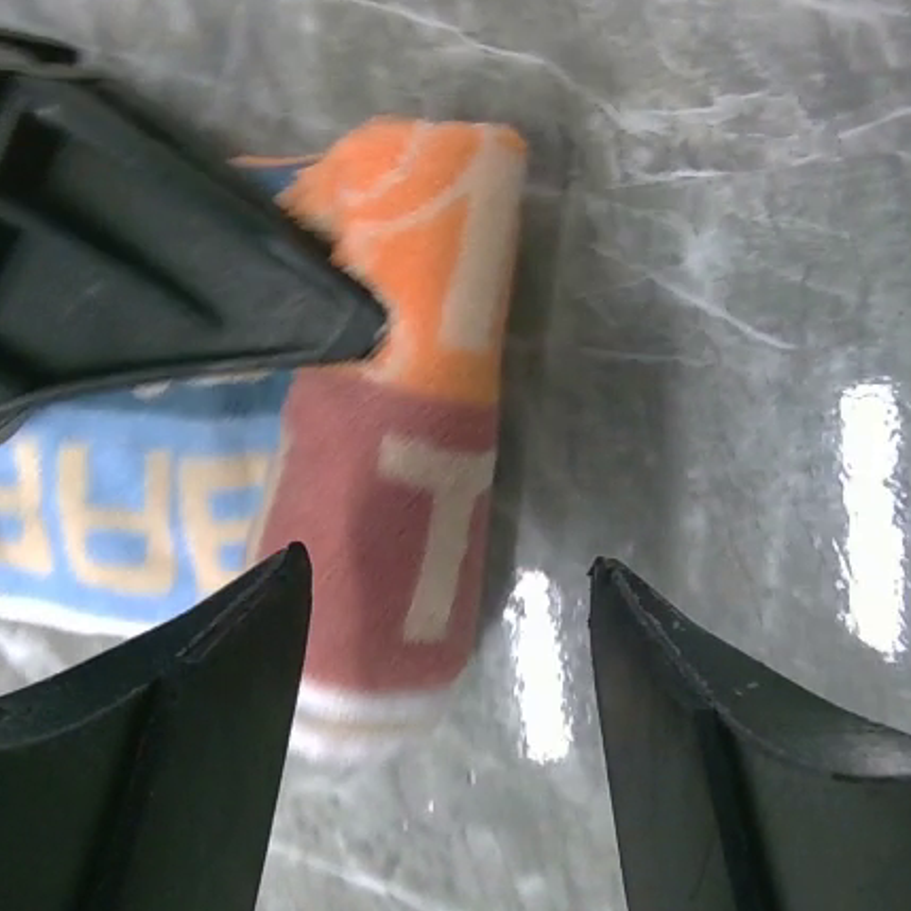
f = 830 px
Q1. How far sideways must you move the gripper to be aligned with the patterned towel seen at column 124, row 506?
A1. Left by 96 millimeters

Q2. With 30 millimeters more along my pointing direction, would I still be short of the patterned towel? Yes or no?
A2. Yes

